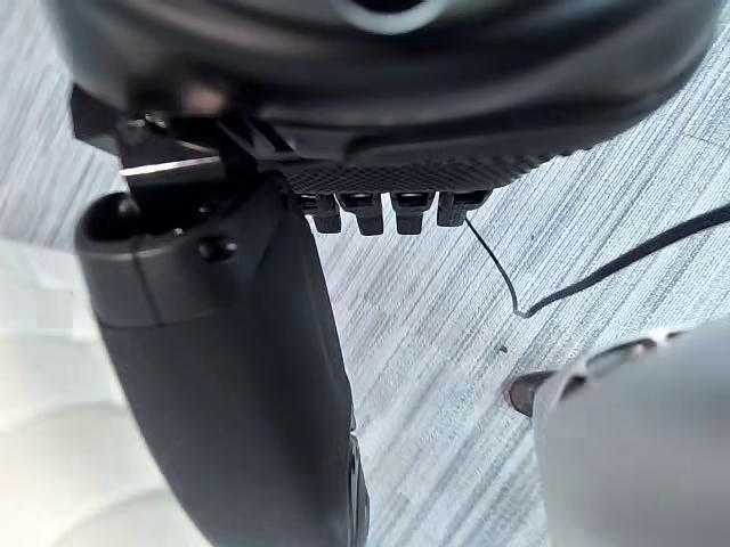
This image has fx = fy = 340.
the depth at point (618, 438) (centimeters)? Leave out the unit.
15.3
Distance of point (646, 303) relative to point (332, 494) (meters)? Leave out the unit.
0.603
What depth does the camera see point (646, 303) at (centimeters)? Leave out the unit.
51.3
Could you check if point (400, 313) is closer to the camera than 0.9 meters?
yes
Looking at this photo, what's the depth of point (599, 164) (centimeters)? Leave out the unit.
56.4
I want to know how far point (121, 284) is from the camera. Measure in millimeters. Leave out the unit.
43
